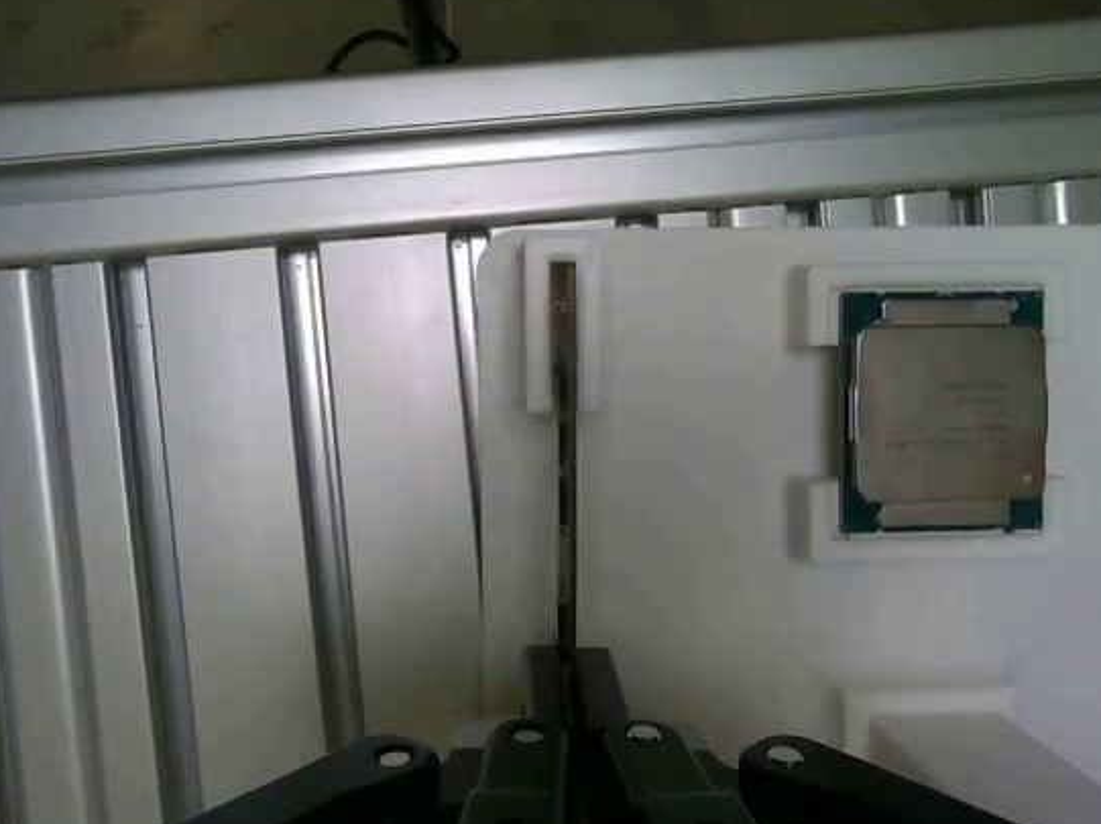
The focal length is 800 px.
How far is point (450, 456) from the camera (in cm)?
18.5
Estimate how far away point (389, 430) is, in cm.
18.5
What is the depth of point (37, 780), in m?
0.183
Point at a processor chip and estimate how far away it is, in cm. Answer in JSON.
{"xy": [943, 371], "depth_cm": 16.9}
